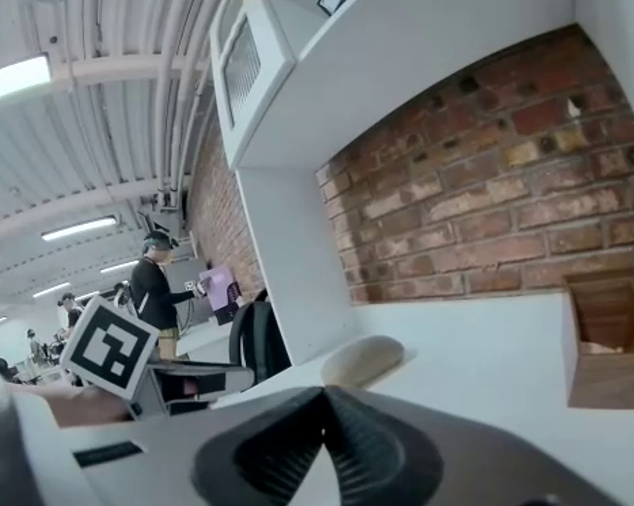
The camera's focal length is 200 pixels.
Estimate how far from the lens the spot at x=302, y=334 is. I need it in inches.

18.6 in

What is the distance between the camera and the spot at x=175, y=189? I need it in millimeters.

2448 mm

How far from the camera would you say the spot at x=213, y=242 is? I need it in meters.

2.037 m

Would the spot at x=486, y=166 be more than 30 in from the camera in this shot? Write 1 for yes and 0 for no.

0

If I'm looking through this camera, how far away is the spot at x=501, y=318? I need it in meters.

0.278 m

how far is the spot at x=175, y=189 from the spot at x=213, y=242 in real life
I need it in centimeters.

118.6 cm

